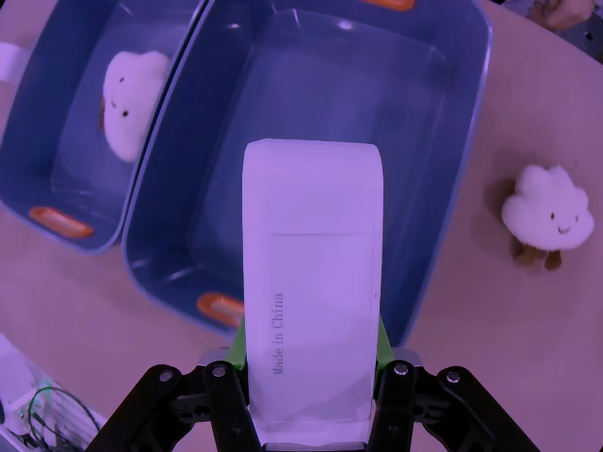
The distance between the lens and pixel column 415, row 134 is 271 mm.
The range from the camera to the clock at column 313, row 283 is 107 mm.
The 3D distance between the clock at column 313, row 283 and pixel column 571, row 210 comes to 252 mm.
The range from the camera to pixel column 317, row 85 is 280 mm.
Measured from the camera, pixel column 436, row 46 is 256 mm away.
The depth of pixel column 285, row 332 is 108 mm.
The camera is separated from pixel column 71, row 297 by 339 mm.
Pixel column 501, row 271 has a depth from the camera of 271 mm.
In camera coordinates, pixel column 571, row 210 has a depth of 222 mm.
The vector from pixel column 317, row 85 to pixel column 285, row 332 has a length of 237 mm.
